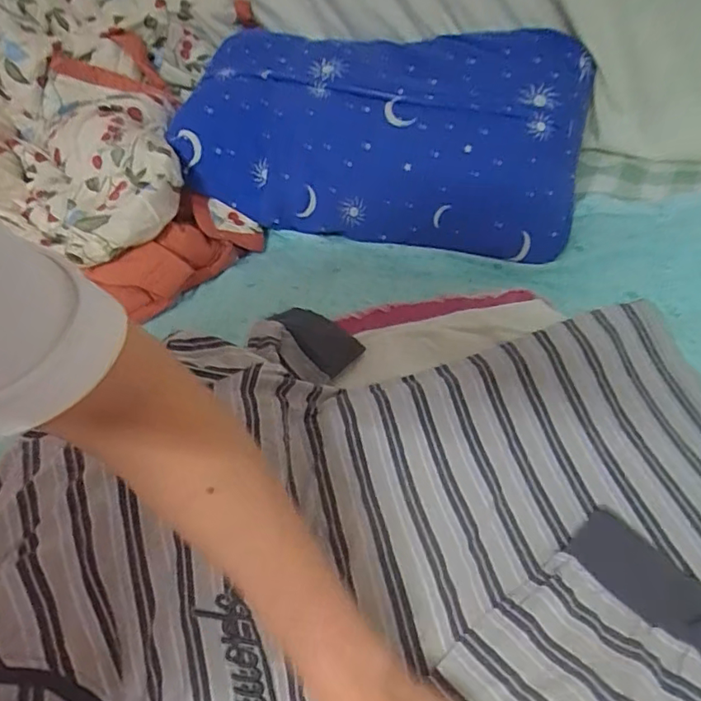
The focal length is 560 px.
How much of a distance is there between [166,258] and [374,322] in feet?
0.96

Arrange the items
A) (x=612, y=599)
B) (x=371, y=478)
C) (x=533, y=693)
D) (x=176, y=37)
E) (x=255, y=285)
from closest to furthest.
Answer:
1. (x=533, y=693)
2. (x=612, y=599)
3. (x=371, y=478)
4. (x=255, y=285)
5. (x=176, y=37)

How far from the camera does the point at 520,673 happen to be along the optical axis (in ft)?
1.18

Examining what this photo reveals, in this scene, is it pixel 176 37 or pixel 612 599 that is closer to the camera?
pixel 612 599

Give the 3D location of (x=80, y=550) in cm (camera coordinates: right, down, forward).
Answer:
(-19.3, 14.3, 39.7)

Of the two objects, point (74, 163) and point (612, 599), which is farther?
point (74, 163)

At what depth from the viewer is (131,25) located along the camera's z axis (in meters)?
1.00

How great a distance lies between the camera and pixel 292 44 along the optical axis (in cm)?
90.7

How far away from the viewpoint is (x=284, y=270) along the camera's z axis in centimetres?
75.6

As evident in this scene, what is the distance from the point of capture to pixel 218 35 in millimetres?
1016

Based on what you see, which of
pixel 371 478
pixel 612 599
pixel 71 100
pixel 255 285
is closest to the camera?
pixel 612 599

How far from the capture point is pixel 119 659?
0.40 m

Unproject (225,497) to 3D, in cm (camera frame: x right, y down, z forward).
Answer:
(-6.8, 8.0, 30.2)

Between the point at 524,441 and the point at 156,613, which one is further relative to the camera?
the point at 524,441

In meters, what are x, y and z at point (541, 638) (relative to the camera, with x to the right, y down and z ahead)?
(0.129, 0.195, 0.375)

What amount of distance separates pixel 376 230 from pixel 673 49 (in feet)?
1.49

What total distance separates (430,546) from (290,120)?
0.63 metres

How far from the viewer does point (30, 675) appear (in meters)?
0.38

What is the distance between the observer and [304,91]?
0.82m

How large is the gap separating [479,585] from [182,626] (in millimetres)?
221

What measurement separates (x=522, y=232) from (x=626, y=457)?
34.8 centimetres

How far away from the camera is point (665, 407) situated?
0.52 meters

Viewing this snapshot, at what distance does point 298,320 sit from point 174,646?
35.6cm
